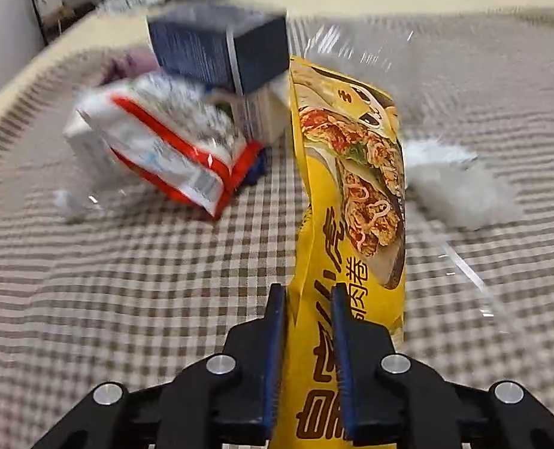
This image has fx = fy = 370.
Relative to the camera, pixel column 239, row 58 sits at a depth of 0.289 m.
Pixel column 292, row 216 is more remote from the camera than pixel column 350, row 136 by 0.136 m.
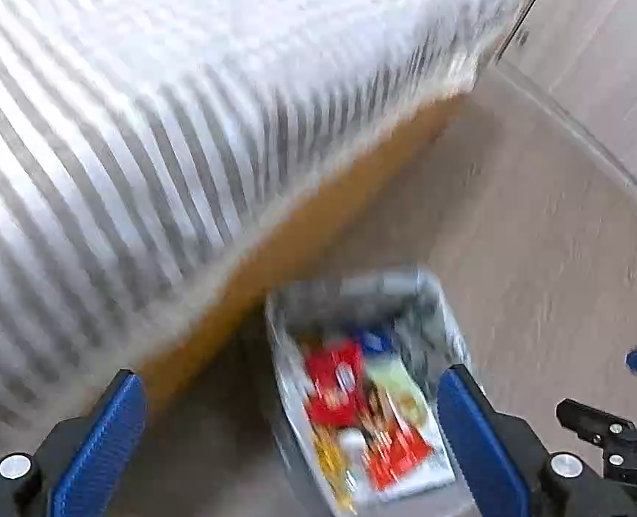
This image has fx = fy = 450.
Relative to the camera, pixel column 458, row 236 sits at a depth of 0.841 m.
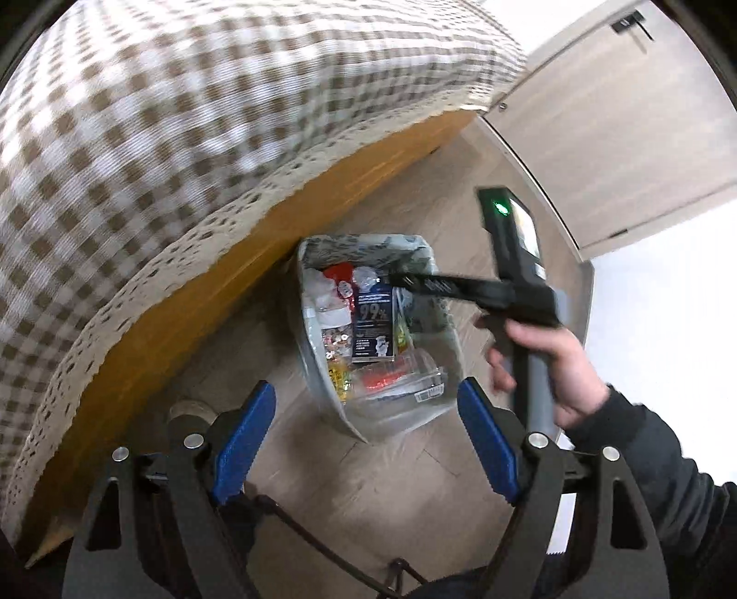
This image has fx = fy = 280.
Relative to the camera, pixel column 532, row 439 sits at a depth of 0.069 m.
